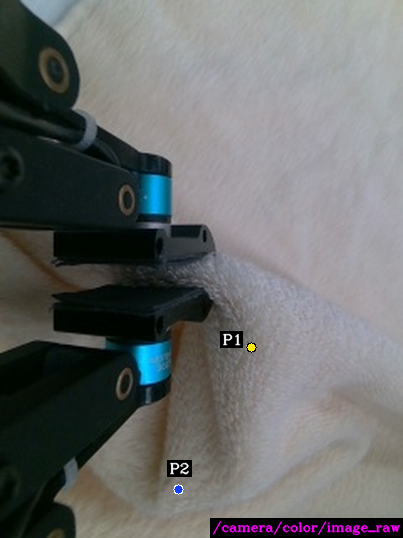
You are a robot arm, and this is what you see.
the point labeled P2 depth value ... 14.2 cm.
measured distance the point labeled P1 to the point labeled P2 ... 6.4 cm.
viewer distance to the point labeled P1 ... 12.2 cm.
